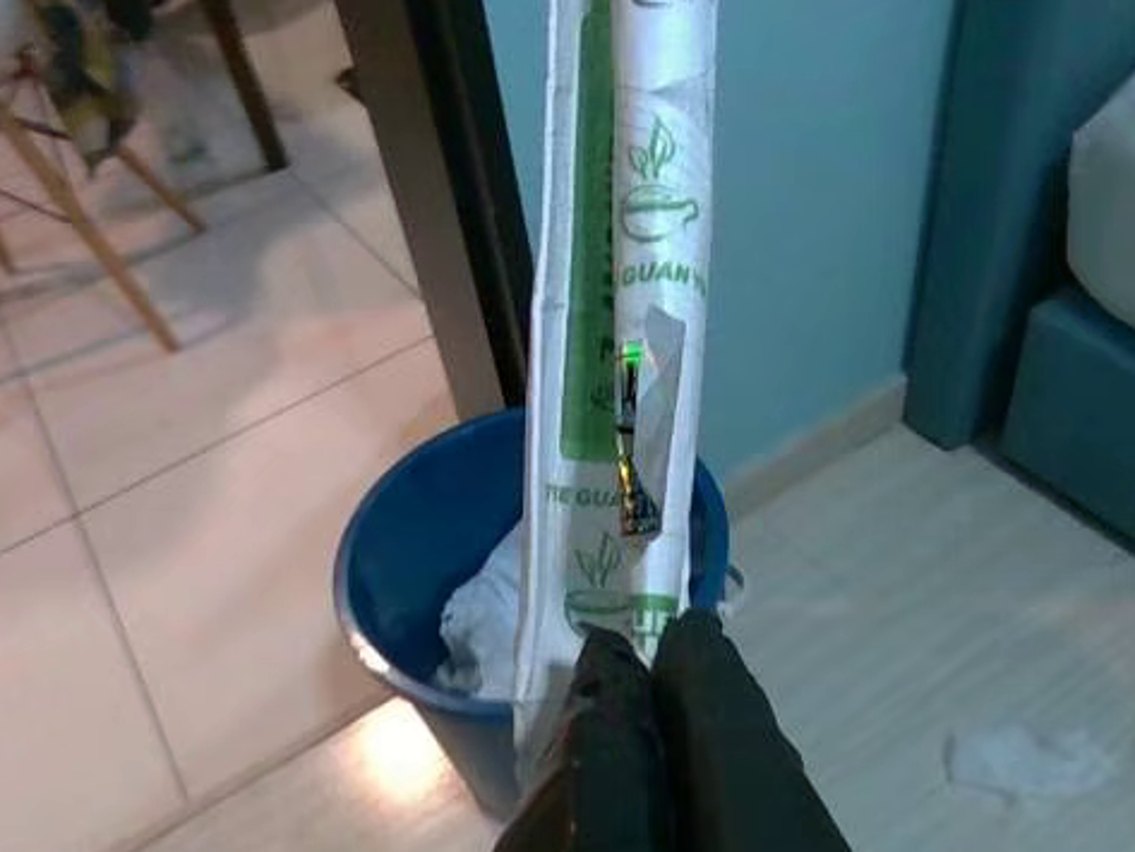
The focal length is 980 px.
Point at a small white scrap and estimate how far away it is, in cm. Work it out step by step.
Position in the image: (1030, 757)
Edge pixels: (1030, 728), (1030, 798)
Size in pixels = 798 - 728 = 70 px
Real size ~ 6.2 cm
Depth = focal length * real size / size in pixels = 980 * 6.2 / 70 = 86.8 cm
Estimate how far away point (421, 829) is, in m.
0.874
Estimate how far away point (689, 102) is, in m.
0.128
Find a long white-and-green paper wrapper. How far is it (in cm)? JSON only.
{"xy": [620, 327], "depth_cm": 12.3}
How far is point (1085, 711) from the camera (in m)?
0.844
